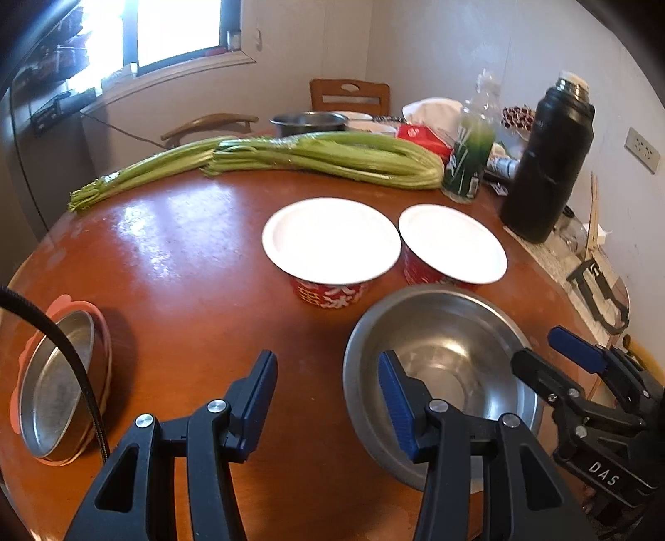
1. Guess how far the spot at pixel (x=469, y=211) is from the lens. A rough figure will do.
Somewhere near 35 centimetres.
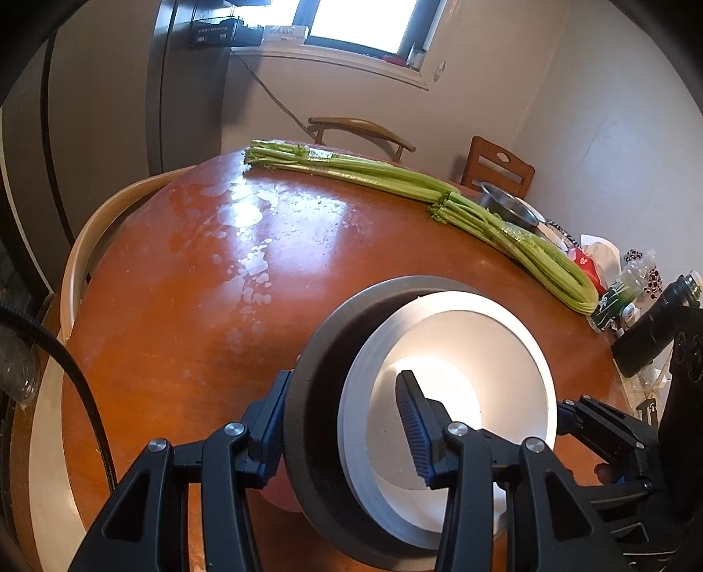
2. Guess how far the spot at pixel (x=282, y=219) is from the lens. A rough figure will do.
Somewhere near 33 centimetres.
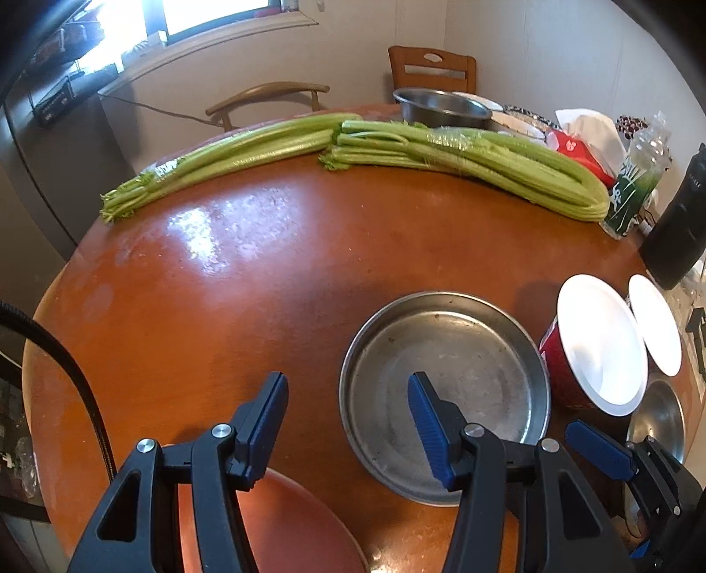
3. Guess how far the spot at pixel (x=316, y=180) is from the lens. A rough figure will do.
Somewhere near 29 centimetres.
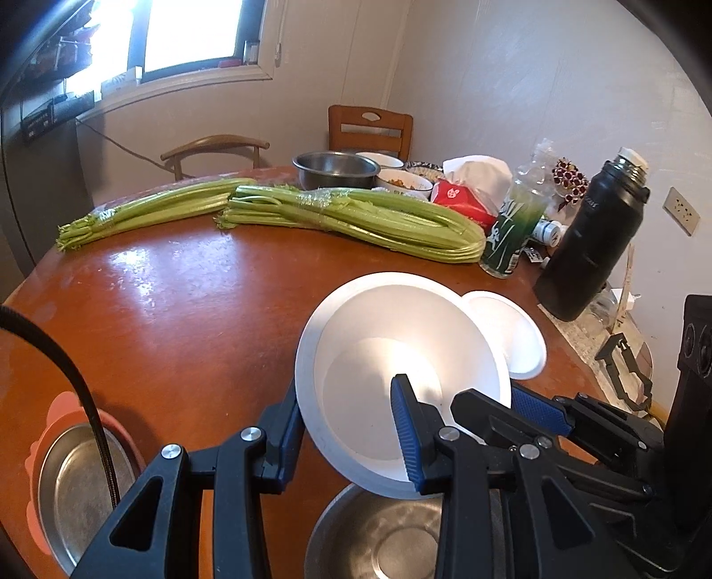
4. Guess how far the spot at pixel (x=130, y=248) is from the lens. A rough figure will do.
Somewhere near 31 centimetres.
